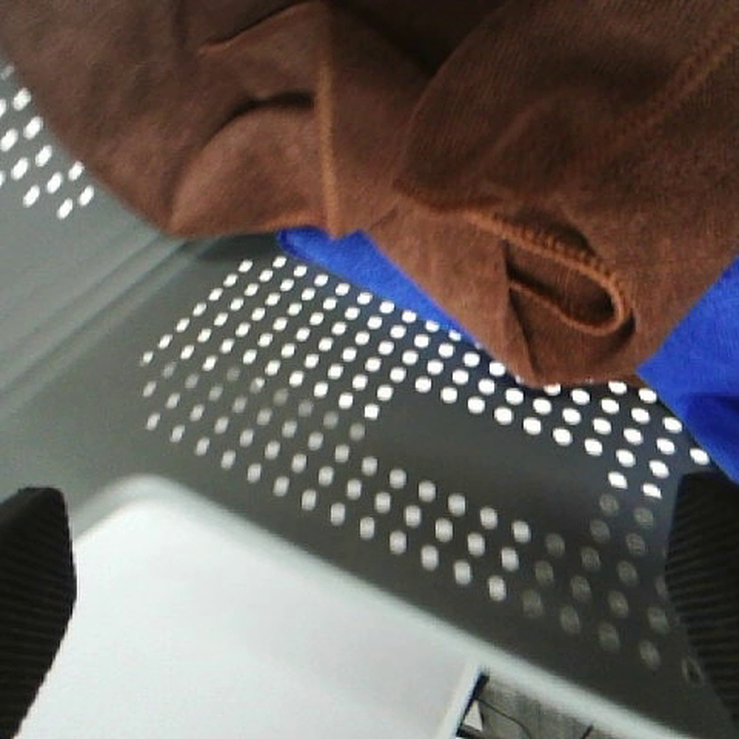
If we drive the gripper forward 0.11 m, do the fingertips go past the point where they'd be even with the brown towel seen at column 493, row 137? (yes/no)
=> yes
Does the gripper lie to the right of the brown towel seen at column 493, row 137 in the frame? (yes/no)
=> no
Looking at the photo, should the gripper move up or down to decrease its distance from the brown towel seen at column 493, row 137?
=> up
